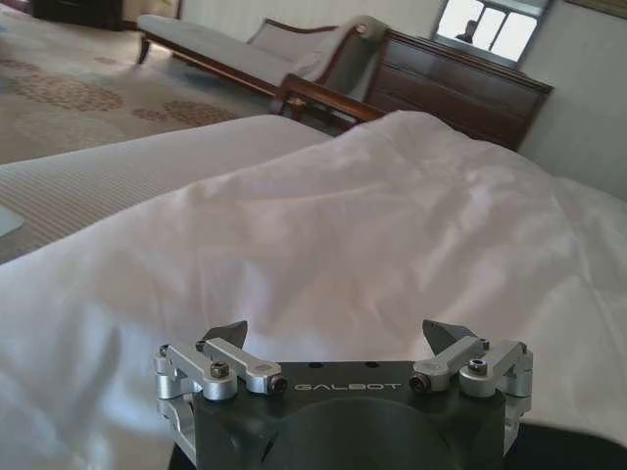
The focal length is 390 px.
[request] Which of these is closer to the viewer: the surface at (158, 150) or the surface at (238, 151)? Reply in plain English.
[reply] Measured from the camera, the closer of the surface at (158, 150) and the surface at (238, 151) is the surface at (158, 150).
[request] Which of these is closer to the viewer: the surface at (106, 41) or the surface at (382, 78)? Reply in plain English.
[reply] Measured from the camera, the closer of the surface at (106, 41) and the surface at (382, 78) is the surface at (382, 78).
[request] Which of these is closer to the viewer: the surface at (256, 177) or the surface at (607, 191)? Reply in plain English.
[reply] Measured from the camera, the closer of the surface at (256, 177) and the surface at (607, 191) is the surface at (256, 177).
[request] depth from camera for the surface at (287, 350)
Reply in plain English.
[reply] From where the picture was taken, the surface at (287, 350) is about 26.8 centimeters away.
